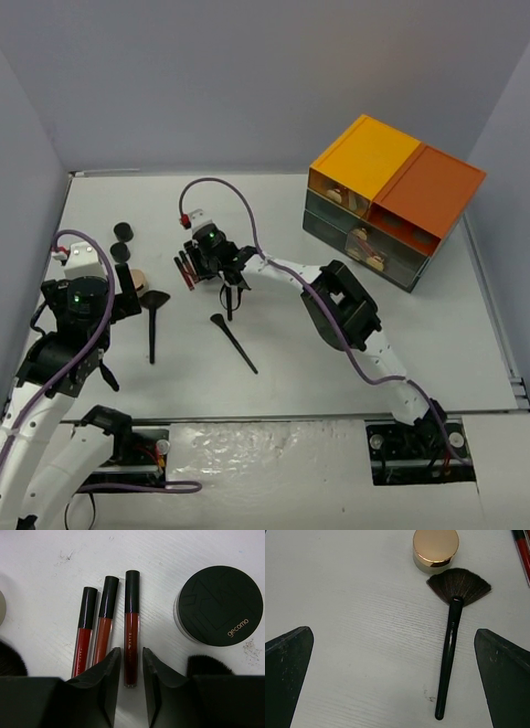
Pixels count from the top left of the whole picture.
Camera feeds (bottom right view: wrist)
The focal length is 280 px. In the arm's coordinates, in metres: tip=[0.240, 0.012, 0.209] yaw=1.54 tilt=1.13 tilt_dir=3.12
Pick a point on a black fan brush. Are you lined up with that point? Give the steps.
Black fan brush: pixel (452, 619)
Going straight down, the gripper lands at: (404, 656)
Offset right in the picture ≈ 0.060 m
Offset up in the picture ≈ 0.044 m
Picture right, in the arm's axes = (cos(yaw), sin(yaw)) = (cos(1.54), sin(1.54)) = (0.031, 1.000)
Picture up, in the arm's axes = (-sin(yaw), cos(yaw)) = (-1.000, 0.031)
Move = offset right × picture right + offset up × picture up = 0.060 × (0.031, 1.000) + 0.044 × (-1.000, 0.031) = (-0.042, 0.061) m
Goal = tip + move = (0.240, 0.012) + (-0.042, 0.061) = (0.198, 0.073) m
Length of the move = √((-0.042)² + 0.061²) = 0.074 m
Lined up (within 0.02 m)? 0.074 ≥ 0.02, so no
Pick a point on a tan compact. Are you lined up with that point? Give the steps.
Tan compact: pixel (435, 545)
Going straight down, the gripper lands at: (404, 656)
Offset right in the picture ≈ 0.038 m
Offset up in the picture ≈ 0.125 m
Picture right, in the arm's axes = (cos(yaw), sin(yaw)) = (cos(1.54), sin(1.54)) = (0.031, 1.000)
Picture up, in the arm's axes = (-sin(yaw), cos(yaw)) = (-1.000, 0.031)
Move = offset right × picture right + offset up × picture up = 0.038 × (0.031, 1.000) + 0.125 × (-1.000, 0.031) = (-0.124, 0.042) m
Goal = tip + move = (0.240, 0.012) + (-0.124, 0.042) = (0.116, 0.054) m
Length of the move = √((-0.124)² + 0.042²) = 0.131 m
Lined up (within 0.02 m)? 0.131 ≥ 0.02, so no
